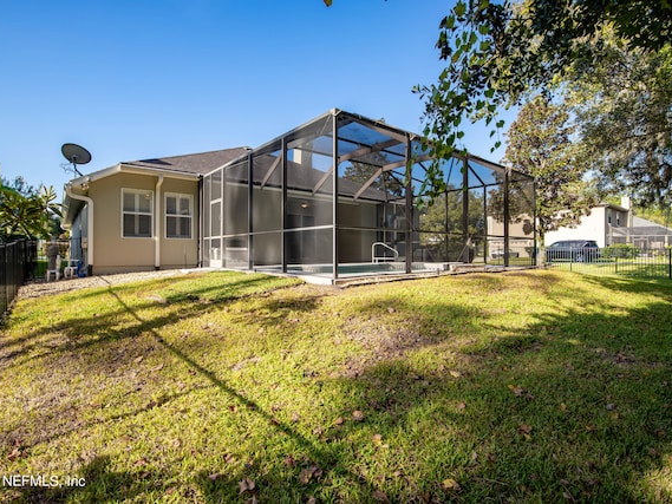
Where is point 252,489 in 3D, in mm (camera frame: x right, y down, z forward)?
(-464, 1313, 1909)

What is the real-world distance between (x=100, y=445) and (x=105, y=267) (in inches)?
378

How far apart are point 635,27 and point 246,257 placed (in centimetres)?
835

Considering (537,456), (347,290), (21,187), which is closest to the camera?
(537,456)

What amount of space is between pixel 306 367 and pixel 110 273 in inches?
374

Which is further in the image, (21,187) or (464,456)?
(21,187)

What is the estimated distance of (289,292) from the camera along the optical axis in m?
6.10

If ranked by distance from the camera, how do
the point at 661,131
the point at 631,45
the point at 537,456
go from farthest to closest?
the point at 661,131
the point at 631,45
the point at 537,456

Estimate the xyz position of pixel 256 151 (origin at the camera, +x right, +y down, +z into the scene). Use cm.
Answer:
(-198, -251, 862)

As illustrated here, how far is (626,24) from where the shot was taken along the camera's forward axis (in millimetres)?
3046

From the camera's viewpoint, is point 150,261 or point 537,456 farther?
point 150,261

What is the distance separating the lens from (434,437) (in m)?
2.33

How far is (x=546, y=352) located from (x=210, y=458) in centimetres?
339

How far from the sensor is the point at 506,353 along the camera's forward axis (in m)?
3.67

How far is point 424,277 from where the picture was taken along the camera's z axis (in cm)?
767

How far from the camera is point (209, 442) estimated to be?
2.31 m

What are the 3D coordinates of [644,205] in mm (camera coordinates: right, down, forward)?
(10558, -1578, 11945)

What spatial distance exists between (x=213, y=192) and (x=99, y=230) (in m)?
3.41

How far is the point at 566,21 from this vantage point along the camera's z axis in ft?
10.2

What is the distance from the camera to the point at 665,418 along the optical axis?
2.53m

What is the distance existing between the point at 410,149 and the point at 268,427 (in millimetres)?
6703

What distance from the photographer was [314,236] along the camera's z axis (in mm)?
9893

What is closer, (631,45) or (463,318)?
(631,45)
